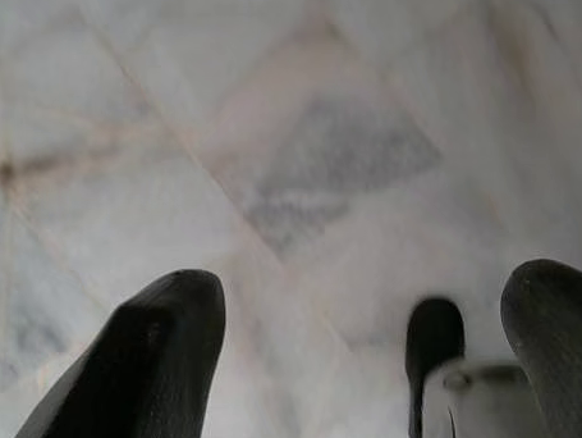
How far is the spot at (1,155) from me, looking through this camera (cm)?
Somewhere near 76 cm.

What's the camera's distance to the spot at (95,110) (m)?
About 0.74 m from the camera.

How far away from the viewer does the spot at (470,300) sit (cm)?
Around 63 cm.

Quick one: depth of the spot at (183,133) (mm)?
Roughly 707 mm.

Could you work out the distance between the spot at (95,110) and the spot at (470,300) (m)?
Estimated: 0.56 m.

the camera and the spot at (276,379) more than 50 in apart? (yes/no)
No

